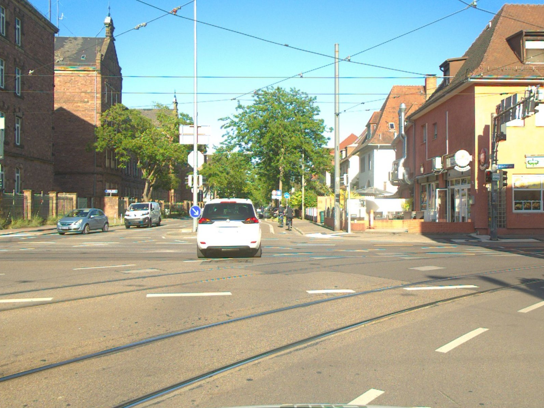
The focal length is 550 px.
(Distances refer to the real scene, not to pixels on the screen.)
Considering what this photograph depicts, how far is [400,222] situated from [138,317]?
27.3 meters

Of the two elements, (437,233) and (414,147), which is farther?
(414,147)

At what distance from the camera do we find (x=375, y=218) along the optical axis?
3286 centimetres

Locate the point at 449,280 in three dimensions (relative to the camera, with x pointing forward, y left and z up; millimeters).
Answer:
(11321, -3711, -1521)

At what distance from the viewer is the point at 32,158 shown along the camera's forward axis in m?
47.1

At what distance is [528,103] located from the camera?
22223 millimetres

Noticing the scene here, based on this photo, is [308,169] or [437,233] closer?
[437,233]

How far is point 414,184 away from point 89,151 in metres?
39.1

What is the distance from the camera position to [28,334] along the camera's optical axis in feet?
21.4

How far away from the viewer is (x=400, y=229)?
3181 centimetres

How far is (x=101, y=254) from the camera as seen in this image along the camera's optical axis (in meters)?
17.3

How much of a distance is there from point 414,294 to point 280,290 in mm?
2366

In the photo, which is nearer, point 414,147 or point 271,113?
point 414,147

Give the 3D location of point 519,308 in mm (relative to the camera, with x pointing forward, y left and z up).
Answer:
(8133, -3718, -1495)

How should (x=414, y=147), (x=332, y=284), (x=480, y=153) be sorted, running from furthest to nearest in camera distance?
(x=414, y=147), (x=480, y=153), (x=332, y=284)

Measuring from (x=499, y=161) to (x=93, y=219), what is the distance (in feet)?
76.1

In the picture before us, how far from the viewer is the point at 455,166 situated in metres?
30.4

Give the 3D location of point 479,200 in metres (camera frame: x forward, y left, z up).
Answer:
(27.26, -10.48, 0.18)

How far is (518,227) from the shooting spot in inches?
1072

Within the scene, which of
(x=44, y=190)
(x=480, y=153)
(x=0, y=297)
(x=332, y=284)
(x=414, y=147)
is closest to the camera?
(x=0, y=297)

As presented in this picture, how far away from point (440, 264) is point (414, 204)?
83.7ft

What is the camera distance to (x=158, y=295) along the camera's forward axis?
9.20 m

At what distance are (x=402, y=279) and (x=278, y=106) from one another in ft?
181
